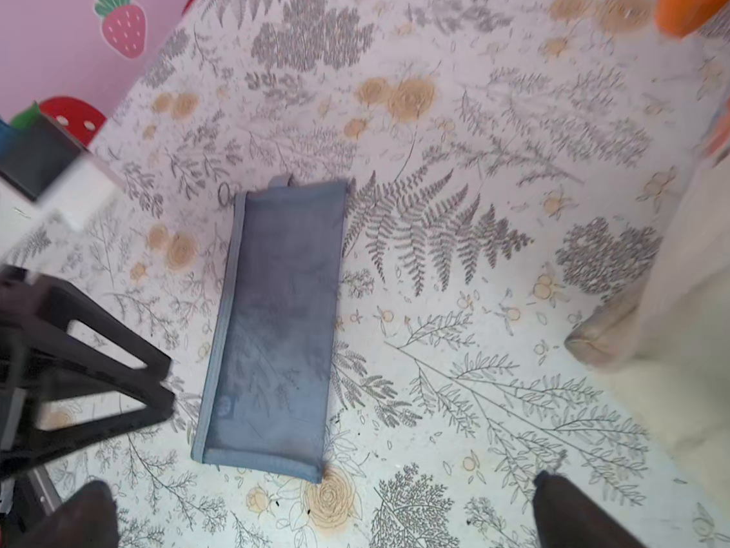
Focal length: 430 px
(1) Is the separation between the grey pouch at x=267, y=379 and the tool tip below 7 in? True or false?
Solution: false
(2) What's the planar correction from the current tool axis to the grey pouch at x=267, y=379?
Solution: 1.9 in left, then 6.0 in down
